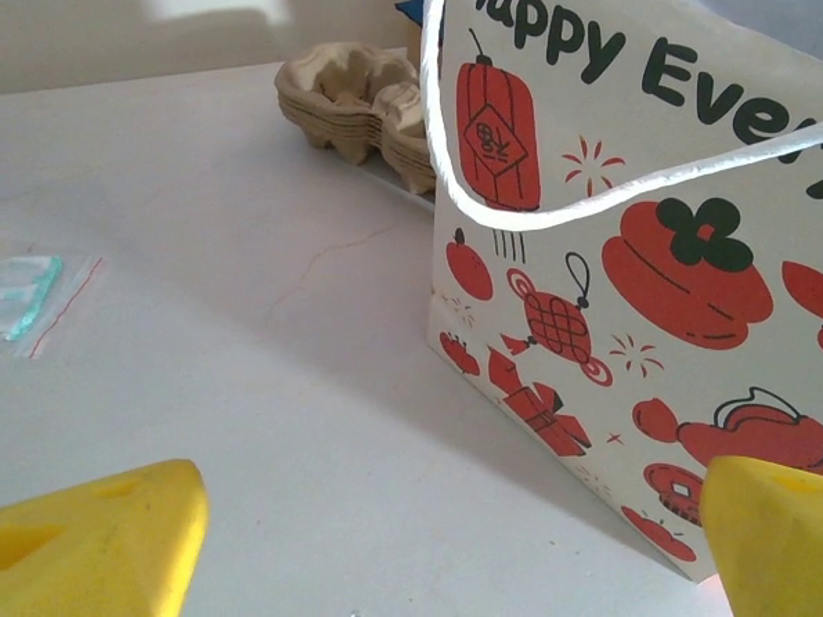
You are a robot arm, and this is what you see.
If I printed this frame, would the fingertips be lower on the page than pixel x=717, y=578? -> No.
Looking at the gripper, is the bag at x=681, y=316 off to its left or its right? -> The bag at x=681, y=316? right.
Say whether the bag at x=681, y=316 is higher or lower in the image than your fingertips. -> In the image, the bag at x=681, y=316 appears higher than the fingertips.
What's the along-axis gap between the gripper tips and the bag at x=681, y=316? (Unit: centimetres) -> About 9.7 cm.
